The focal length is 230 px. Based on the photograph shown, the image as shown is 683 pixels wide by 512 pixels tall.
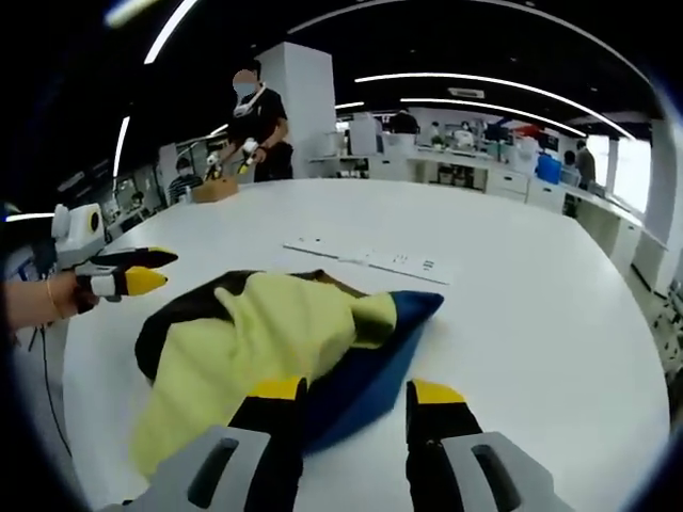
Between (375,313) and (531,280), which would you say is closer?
(375,313)

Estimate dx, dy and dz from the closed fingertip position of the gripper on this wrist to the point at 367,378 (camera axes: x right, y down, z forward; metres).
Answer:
(0.001, 0.028, 0.041)

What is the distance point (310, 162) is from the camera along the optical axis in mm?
2449

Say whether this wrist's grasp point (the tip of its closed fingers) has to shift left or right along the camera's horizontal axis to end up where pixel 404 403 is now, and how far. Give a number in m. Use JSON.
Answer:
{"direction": "right", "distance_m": 0.031}

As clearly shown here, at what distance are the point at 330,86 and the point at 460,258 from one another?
10.815ft

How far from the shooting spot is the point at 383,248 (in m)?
0.372

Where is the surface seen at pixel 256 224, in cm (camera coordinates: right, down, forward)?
(-24.2, -12.7, 52.7)

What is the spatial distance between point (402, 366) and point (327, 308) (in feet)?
0.270

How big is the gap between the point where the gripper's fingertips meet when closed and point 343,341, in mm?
44

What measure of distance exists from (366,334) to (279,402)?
12.7 cm

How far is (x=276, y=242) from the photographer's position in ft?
1.379

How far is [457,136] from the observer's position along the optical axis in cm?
398.0

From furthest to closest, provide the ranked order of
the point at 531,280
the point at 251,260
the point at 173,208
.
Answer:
the point at 173,208
the point at 251,260
the point at 531,280

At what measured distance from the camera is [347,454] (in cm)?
12.4

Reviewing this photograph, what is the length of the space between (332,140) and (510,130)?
438.4 cm

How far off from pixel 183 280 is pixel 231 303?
9.14 inches

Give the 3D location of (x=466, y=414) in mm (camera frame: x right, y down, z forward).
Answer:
(42, 52, 64)

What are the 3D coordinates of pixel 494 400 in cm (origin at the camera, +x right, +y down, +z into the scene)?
(12.1, 10.7, 14.2)

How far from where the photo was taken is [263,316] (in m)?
0.188

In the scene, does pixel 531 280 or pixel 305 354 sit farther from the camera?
pixel 531 280

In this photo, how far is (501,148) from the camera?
357.0 cm

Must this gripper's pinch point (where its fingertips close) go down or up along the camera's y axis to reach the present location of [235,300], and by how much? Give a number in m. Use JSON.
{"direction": "up", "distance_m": 0.029}

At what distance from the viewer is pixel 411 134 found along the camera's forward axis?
192.8cm

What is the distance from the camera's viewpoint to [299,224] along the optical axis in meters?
0.495

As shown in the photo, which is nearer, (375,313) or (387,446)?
(387,446)

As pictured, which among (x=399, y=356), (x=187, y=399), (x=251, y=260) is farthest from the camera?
(x=251, y=260)

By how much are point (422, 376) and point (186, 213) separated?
44.09 inches
